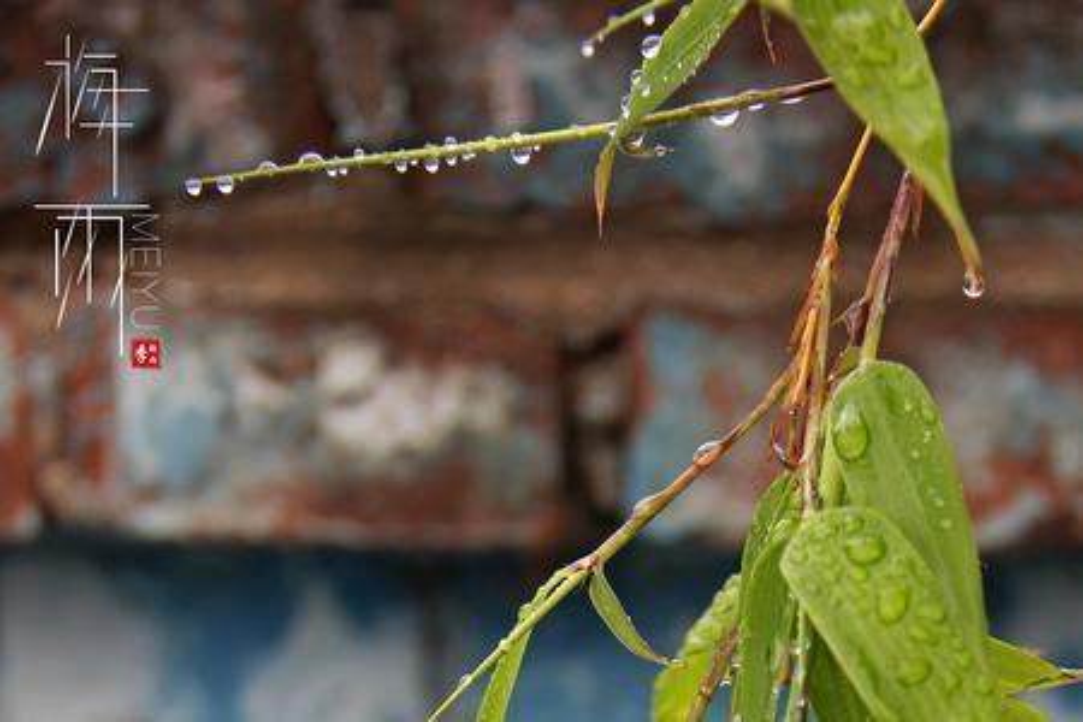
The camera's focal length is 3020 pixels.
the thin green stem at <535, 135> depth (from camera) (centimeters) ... 42.0
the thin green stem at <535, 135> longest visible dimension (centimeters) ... 9.0
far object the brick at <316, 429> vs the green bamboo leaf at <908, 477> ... brick
